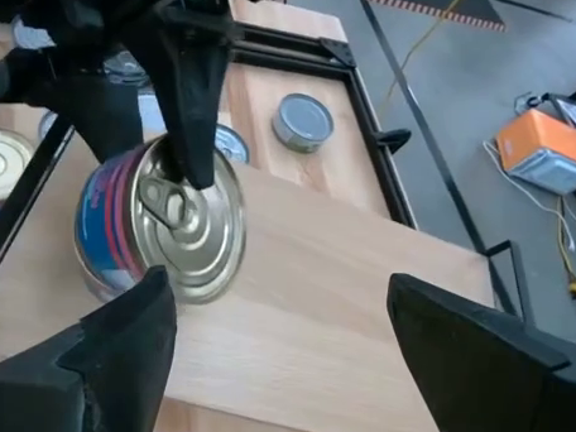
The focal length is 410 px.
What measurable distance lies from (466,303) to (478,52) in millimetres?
3922

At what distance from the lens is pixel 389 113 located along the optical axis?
255.8 cm

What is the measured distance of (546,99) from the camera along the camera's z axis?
3.341 meters

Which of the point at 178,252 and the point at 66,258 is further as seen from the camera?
the point at 66,258

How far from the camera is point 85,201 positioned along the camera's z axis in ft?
0.592

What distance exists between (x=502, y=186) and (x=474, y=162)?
221mm

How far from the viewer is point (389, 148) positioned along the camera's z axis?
0.691m

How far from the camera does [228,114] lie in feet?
1.895

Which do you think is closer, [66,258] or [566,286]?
[66,258]

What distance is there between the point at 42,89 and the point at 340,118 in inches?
21.00

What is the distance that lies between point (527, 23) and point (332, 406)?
4913mm

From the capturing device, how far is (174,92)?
175 mm

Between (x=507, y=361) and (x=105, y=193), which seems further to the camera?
(x=105, y=193)

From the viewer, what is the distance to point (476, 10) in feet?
12.517

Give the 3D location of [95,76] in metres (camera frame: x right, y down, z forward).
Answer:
(-0.105, -0.076, 0.213)

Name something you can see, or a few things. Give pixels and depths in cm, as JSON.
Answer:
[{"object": "pull-tab lid", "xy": [202, 230], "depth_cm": 19.9}]

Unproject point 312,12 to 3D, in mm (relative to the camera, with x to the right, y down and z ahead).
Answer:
(46, -395, 800)

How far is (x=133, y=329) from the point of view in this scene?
72 millimetres
